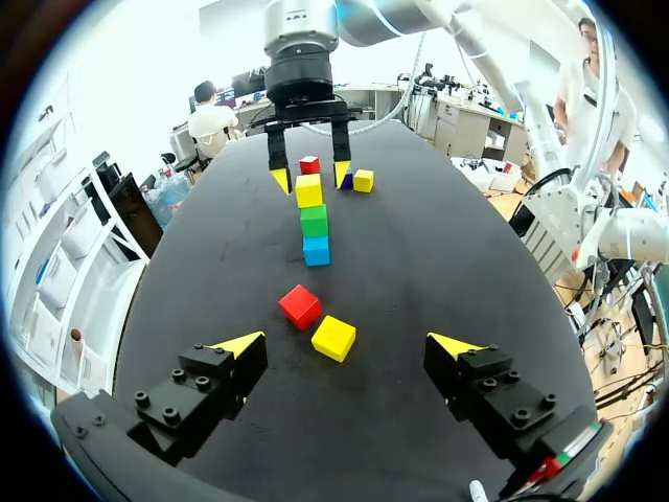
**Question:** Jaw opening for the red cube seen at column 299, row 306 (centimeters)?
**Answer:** 4.2 centimeters

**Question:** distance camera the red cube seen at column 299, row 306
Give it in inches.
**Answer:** 8.4 inches

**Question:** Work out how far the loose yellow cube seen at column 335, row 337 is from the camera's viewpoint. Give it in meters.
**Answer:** 0.192 meters

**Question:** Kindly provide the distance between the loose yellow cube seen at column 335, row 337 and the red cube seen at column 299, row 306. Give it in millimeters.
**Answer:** 49 millimeters

